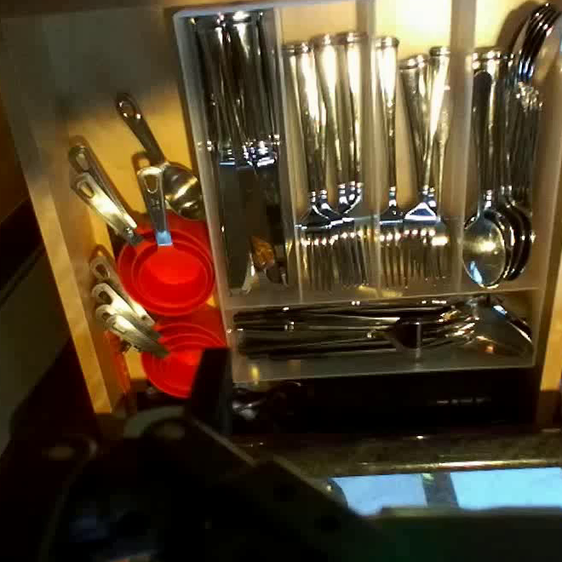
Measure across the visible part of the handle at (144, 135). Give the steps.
Actual size ≈ 6.4 cm
Opposite edges: (118, 94), (161, 162)
Size in the image = √((161 - 118)² + (162 - 94)²) = 80 px
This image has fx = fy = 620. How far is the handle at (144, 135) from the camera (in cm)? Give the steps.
Distance = focal length × actual size / size in the image = 620 × 6.4 / 80 = 49.6 cm
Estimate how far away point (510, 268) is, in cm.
55.1
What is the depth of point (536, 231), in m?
0.532
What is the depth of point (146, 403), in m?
0.632
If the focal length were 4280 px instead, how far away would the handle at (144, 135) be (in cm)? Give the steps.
Distance = focal length × actual size / size in the image = 4280 × 6.4 / 80 = 342.4 cm
